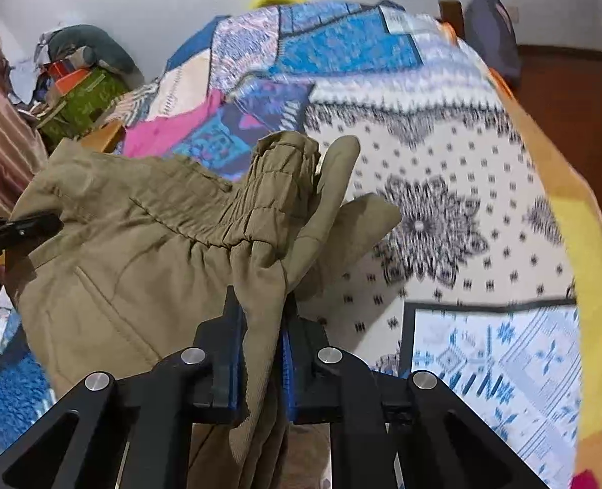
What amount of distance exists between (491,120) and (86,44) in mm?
1836

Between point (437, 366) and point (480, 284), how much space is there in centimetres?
6.3

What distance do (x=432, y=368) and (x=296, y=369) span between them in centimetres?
11.3

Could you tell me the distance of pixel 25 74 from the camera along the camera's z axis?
3.666 feet

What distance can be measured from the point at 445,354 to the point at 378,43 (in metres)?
0.45

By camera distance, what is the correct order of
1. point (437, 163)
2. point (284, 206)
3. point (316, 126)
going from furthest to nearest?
point (316, 126) > point (437, 163) > point (284, 206)

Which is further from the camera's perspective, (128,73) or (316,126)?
(128,73)

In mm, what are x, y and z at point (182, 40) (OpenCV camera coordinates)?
(-594, -1084, 1289)

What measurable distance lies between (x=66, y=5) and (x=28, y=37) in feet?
1.51

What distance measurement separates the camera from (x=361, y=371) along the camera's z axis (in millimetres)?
75

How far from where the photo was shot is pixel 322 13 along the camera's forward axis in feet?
1.79

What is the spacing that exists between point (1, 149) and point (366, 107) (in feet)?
6.26

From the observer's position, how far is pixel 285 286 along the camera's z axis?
0.11 meters

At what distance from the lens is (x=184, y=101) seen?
58.0 cm

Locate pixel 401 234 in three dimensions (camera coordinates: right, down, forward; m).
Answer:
(0.074, -0.006, 0.219)

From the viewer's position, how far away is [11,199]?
3.681 ft

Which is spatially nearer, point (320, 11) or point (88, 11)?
point (320, 11)

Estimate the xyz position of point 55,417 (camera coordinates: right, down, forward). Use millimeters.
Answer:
(-53, 41, 45)

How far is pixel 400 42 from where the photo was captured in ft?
1.25

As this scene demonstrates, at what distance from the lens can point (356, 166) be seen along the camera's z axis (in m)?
0.26

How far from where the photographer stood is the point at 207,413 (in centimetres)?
6.4

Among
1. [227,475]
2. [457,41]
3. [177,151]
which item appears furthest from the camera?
[457,41]

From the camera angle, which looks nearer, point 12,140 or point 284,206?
point 284,206
